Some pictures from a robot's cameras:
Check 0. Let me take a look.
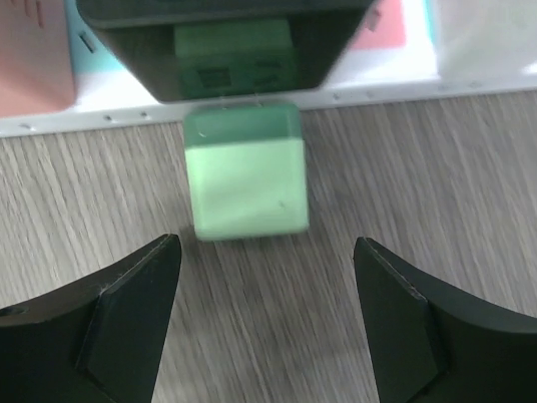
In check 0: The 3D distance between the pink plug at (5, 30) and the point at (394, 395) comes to 13.1 cm.
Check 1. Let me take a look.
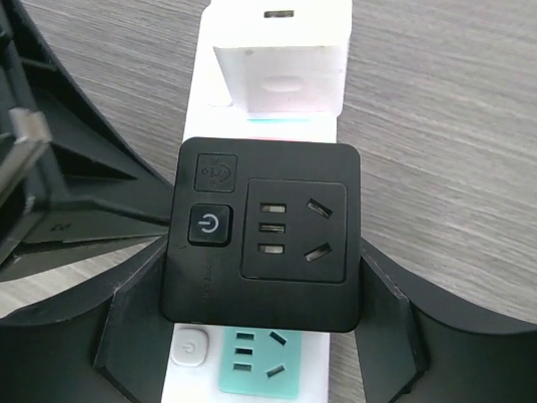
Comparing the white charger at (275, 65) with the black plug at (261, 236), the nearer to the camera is the black plug.
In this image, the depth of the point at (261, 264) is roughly 11.6 cm.
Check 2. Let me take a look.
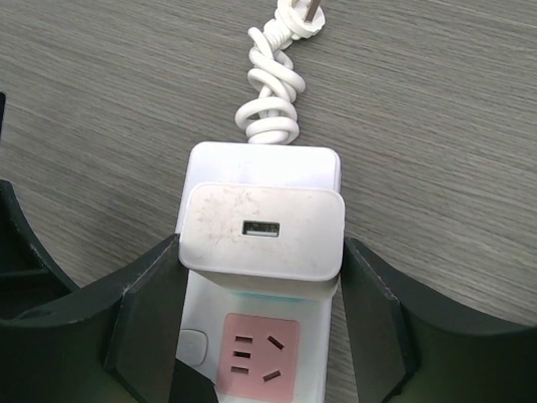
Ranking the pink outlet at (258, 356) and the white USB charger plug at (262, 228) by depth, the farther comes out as the pink outlet.
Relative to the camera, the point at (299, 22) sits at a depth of 23.3 cm.
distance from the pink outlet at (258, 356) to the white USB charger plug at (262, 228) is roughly 6.8 cm
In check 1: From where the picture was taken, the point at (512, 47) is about 22.6 cm away.
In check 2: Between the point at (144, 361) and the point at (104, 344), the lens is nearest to the point at (104, 344).
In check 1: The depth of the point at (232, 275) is 11.5 cm.
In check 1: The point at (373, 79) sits 23.0 cm from the camera.
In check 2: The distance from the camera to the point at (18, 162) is 25.6 cm.
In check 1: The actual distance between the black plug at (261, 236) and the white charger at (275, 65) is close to 7.0 cm.
